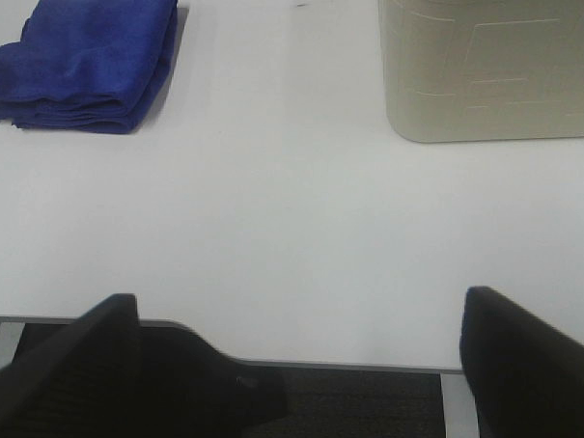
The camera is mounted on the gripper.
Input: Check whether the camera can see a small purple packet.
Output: no
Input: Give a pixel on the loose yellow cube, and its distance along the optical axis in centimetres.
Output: I can't spot any loose yellow cube.
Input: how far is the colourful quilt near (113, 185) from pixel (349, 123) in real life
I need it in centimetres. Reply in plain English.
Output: There isn't a colourful quilt in this view.
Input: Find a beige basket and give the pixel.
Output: (490, 71)
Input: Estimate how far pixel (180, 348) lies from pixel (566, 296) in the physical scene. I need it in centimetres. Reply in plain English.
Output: I get 25.7 cm.
